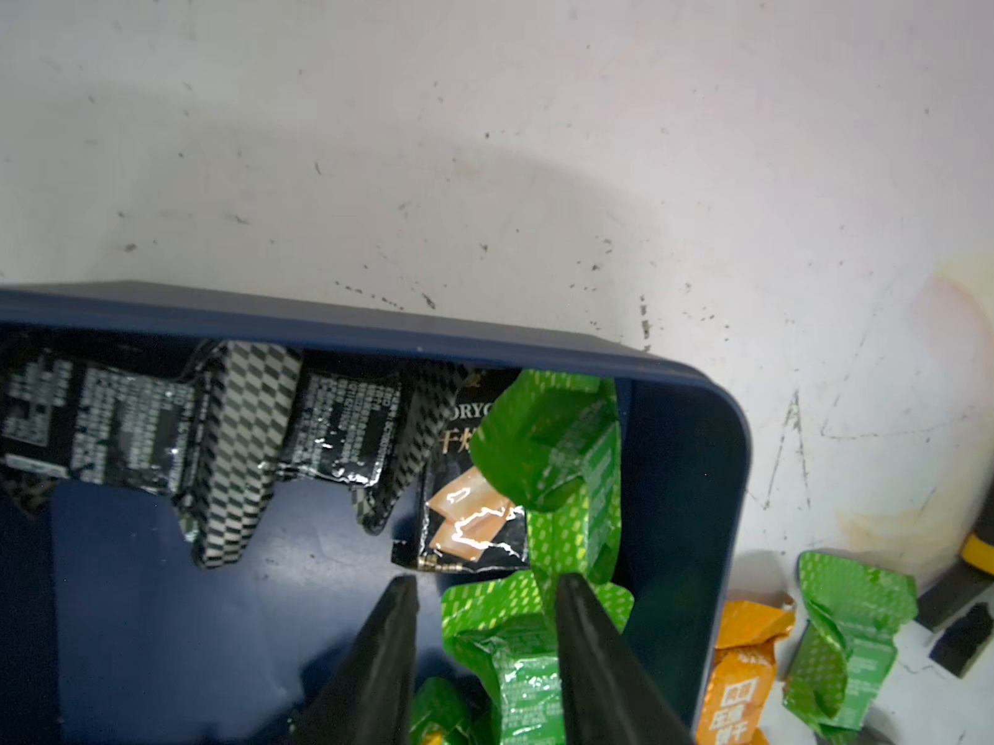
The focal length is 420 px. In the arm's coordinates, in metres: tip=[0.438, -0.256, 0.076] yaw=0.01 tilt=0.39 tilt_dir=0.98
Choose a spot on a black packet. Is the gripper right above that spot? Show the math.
Black packet: pixel (506, 557)
Going straight down, the gripper lands at: (459, 513)
Gap right in the picture ≈ 0.016 m
Gap up in the picture ≈ -0.017 m
Picture right, in the arm's axes = (cos(yaw), sin(yaw)) = (cos(0.01), sin(0.01)) = (1.000, 0.010)
Picture up, in the arm's axes = (-sin(yaw), cos(yaw)) = (-0.010, 1.000)
Move = gap right · picture right + gap up · picture up = 0.016 · (1.000, 0.010) + (-0.017) · (-0.010, 1.000) = (0.016, -0.017) m
Goal = tip + move = (0.438, -0.256) + (0.016, -0.017) = (0.454, -0.273) m
Length of the move = √(0.016² + (-0.017)²) = 0.023 m
Lined up (within 0.02 m)? 0.023 ≥ 0.02, so no
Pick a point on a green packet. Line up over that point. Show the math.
Green packet: pixel (862, 601)
Going straight down, the gripper lands at: (459, 513)
Gap right in the picture ≈ 0.193 m
Gap up in the picture ≈ -0.070 m
Picture right, in the arm's axes = (cos(yaw), sin(yaw)) = (cos(0.01), sin(0.01)) = (1.000, 0.010)
Picture up, in the arm's axes = (-sin(yaw), cos(yaw)) = (-0.010, 1.000)
Move = gap right · picture right + gap up · picture up = 0.193 · (1.000, 0.010) + (-0.070) · (-0.010, 1.000) = (0.194, -0.068) m
Goal = tip + move = (0.438, -0.256) + (0.194, -0.068) = (0.632, -0.324) m
Length of the move = √(0.194² + (-0.068)²) = 0.206 m
Lined up before moving (within 0.02 m)? 0.206 ≥ 0.02, so no
